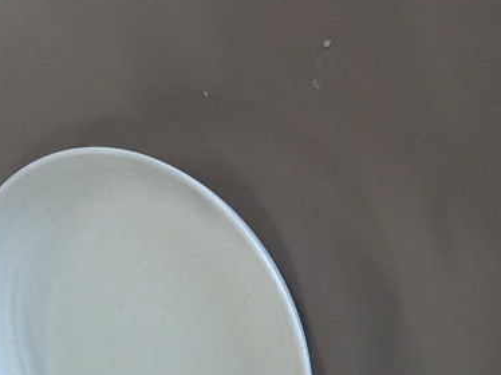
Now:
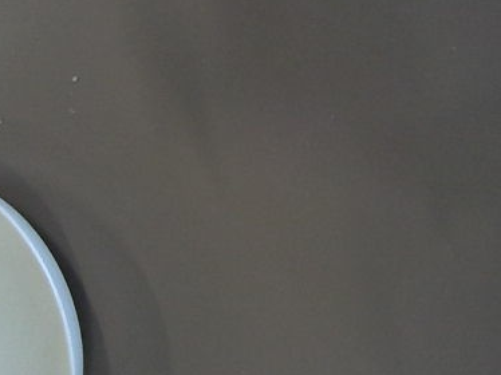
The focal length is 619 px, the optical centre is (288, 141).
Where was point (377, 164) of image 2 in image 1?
out of view
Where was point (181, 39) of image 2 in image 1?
out of view
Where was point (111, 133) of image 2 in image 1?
[372, 117]
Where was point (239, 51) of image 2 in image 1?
out of view
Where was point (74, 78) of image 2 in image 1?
[324, 42]
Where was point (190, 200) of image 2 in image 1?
[487, 213]
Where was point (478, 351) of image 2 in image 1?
out of view
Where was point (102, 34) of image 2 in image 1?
out of view
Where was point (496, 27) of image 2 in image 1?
out of view
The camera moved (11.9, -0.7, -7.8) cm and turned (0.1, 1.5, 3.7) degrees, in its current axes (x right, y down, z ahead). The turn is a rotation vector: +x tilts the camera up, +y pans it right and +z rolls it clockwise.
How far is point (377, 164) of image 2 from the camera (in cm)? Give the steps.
Same point in image 1: out of view, so can't triangulate
Depth by eye ≈ 27.3 cm
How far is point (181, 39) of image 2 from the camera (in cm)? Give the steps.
Same point in image 1: out of view, so can't triangulate
Depth by eye ≈ 30.2 cm
